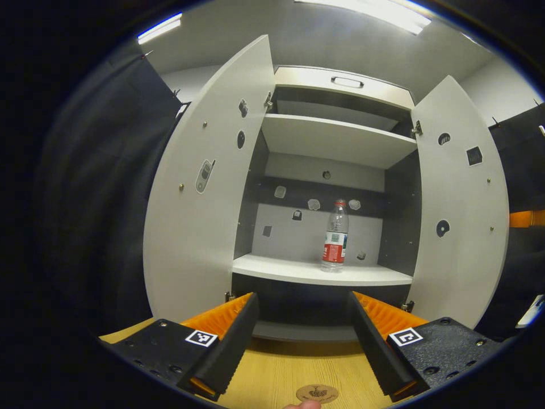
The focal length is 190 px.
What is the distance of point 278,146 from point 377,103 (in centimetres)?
40.8

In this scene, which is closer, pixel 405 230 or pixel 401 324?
pixel 401 324

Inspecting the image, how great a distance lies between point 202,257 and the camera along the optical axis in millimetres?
272

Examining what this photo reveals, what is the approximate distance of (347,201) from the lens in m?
0.661

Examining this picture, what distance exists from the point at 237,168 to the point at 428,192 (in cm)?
47.1

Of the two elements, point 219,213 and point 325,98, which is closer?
point 219,213

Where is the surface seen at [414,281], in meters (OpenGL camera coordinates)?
(0.357, -0.231, -0.322)

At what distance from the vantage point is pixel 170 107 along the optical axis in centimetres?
91.1

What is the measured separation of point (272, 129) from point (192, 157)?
39.4 centimetres

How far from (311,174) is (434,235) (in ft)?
1.677

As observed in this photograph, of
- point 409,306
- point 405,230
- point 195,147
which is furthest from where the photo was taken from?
point 405,230

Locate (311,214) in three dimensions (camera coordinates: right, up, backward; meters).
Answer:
(0.149, -0.043, -0.677)

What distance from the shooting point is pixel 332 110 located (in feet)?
1.880

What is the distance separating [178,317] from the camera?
18.5 centimetres

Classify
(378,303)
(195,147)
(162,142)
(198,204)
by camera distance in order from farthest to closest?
(162,142) → (198,204) → (195,147) → (378,303)

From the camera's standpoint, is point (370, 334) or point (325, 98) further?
point (325, 98)

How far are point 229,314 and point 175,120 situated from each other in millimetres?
1362

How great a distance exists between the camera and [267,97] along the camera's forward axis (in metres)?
0.432

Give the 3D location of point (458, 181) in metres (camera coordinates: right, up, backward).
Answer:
(0.379, 0.059, -0.223)

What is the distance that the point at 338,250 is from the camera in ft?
1.489

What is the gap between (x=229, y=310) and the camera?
11.2 cm

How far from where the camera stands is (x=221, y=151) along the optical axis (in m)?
0.285

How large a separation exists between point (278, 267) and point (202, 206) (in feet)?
1.003
